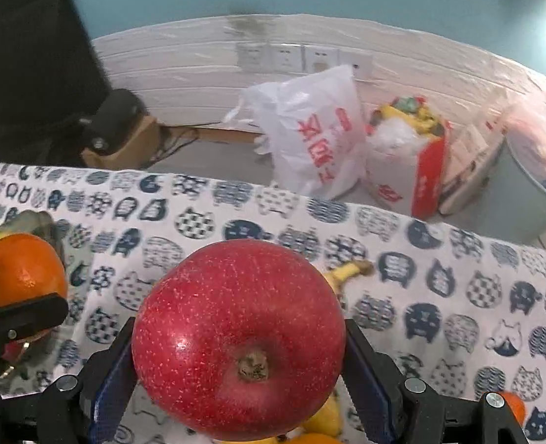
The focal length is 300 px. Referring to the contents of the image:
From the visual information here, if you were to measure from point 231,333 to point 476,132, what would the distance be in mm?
761

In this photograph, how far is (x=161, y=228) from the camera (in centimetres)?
29.8

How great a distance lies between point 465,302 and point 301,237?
0.585 ft

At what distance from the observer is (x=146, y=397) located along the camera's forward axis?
0.700ft

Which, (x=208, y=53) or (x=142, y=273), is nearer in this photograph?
(x=142, y=273)

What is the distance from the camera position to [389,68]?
24.76 inches

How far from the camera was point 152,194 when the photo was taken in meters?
0.329

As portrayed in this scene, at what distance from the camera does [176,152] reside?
96.0 cm

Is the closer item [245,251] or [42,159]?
[245,251]

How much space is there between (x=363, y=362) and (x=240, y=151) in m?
0.894

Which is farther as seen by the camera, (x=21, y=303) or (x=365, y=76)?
(x=365, y=76)

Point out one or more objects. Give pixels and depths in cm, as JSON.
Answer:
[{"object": "red apple", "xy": [239, 345], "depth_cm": 7.7}]

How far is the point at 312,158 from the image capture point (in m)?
0.679

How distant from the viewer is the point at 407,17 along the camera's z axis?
51.1 centimetres

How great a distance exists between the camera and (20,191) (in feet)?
1.305

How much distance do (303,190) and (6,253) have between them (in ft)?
2.101

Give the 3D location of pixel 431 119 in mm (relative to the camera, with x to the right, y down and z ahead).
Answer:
(368, -239, 605)

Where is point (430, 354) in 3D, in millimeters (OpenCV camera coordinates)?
(145, 115, 229)
